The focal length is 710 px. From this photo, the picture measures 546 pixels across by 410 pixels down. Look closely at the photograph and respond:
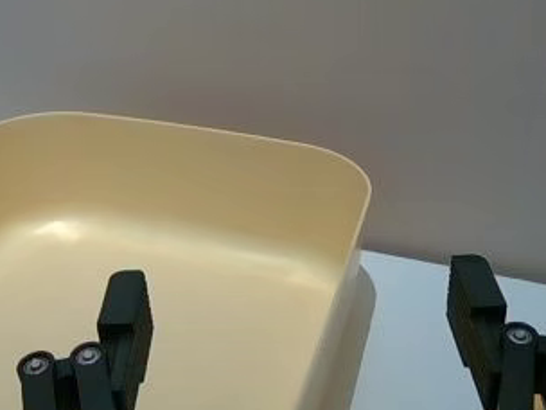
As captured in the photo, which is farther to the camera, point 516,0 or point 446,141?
point 446,141

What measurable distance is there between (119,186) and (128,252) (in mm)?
44

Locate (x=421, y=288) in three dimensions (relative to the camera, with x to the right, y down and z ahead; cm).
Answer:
(9.2, 5.1, 44.4)

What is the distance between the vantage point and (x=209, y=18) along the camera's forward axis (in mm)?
438

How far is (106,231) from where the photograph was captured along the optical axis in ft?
1.566

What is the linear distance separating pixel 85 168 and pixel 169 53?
0.094 metres

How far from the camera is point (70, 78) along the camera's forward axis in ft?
1.605

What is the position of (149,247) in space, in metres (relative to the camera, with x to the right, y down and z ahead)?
(-0.080, 0.027, 0.469)

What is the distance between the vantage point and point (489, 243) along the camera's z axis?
45.9 cm

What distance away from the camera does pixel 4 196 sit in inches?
18.13

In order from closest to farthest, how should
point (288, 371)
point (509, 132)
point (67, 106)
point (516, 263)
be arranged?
1. point (288, 371)
2. point (509, 132)
3. point (516, 263)
4. point (67, 106)

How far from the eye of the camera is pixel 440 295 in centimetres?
43.8

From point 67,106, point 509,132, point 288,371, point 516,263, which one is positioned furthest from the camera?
point 67,106

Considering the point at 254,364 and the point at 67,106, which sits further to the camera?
the point at 67,106

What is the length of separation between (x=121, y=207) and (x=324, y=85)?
0.158m

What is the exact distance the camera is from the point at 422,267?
462 millimetres

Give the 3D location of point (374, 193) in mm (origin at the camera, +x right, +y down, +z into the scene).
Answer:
(67, -8, 465)

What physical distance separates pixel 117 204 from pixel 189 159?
6.5 centimetres

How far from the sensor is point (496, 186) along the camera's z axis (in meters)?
0.438

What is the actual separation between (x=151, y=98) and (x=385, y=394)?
245 mm

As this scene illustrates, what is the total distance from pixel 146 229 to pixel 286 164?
0.359 feet

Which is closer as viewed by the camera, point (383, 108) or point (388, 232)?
point (383, 108)

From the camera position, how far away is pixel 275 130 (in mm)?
463
